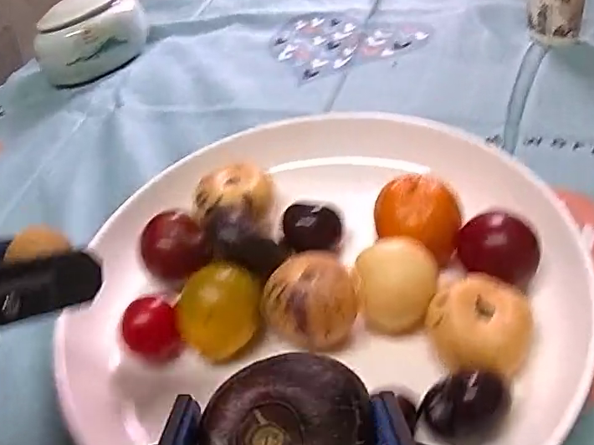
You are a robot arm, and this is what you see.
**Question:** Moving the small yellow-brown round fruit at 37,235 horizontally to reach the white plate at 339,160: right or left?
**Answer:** right

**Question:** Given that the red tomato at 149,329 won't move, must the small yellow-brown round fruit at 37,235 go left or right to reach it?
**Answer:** right

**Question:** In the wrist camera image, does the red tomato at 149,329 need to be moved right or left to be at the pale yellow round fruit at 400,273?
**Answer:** right

